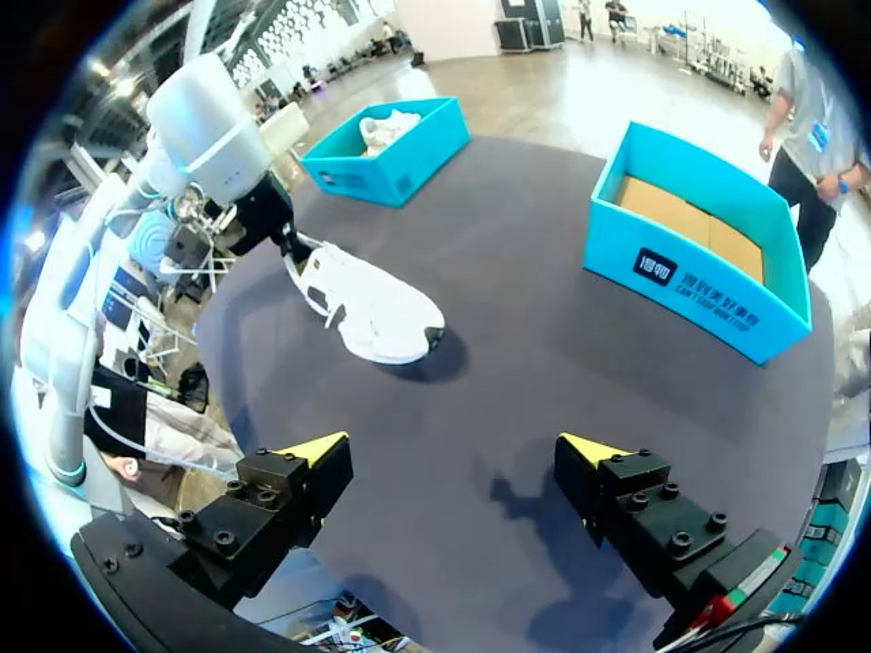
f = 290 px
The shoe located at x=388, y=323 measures 3.8 inches across.
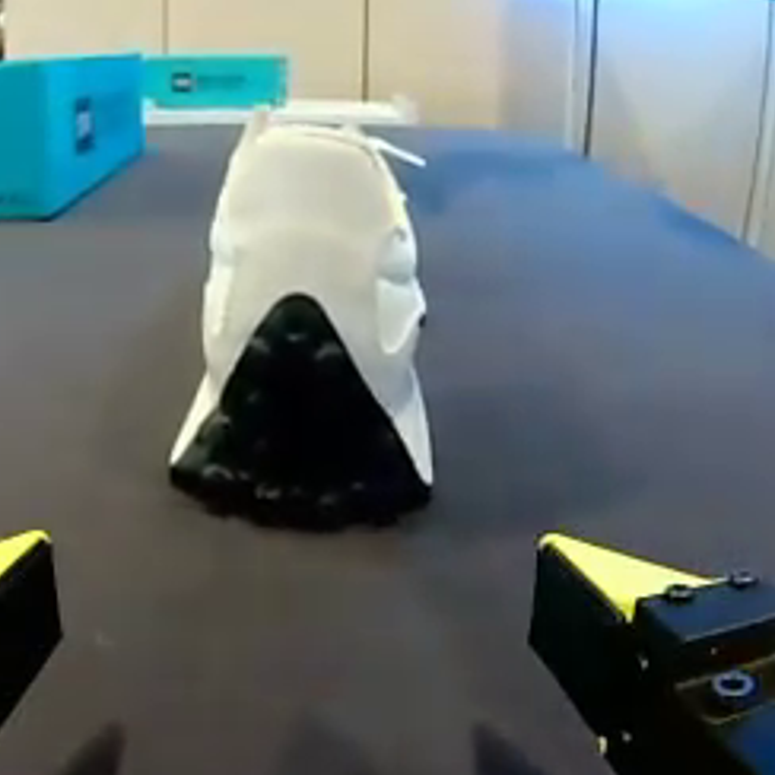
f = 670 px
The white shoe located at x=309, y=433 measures 2.6 inches across.
